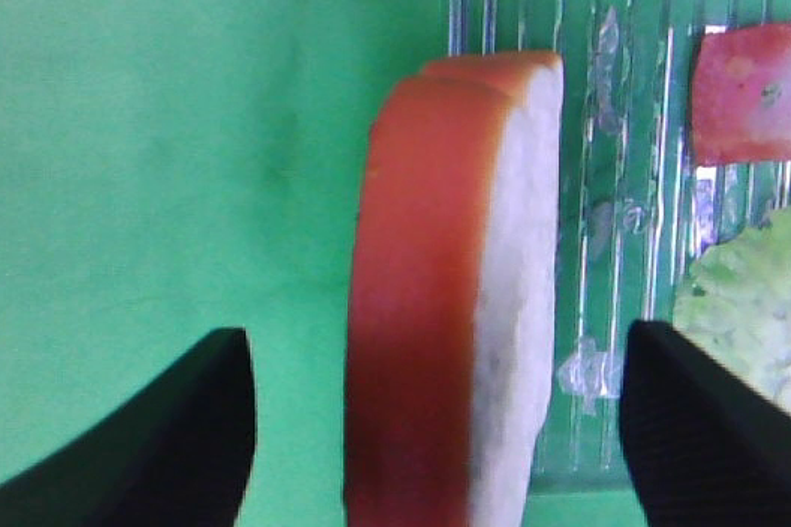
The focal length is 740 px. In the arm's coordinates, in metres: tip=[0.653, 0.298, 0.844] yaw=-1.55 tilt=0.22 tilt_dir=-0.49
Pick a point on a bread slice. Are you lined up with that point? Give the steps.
Bread slice: pixel (451, 304)
Where the gripper would land: (433, 377)
Gap right in the image ≈ -0.001 m
Gap up in the image ≈ 0.018 m
Image right, in the arm's axes = (cos(yaw), sin(yaw)) = (cos(-1.55), sin(-1.55)) = (0.021, -1.000)
Image up, in the arm's axes = (-sin(yaw), cos(yaw)) = (1.000, 0.021)
Move = gap right × image right + gap up × image up = -0.001 × (0.021, -1.000) + 0.018 × (1.000, 0.021) = (0.018, 0.001) m
Goal = tip + move = (0.653, 0.298) + (0.018, 0.001) = (0.671, 0.299) m
Distance to move = √(0.018² + 0.001²) = 0.018 m
Lined up (within 0.02 m)? 0.018 < 0.02, so yes
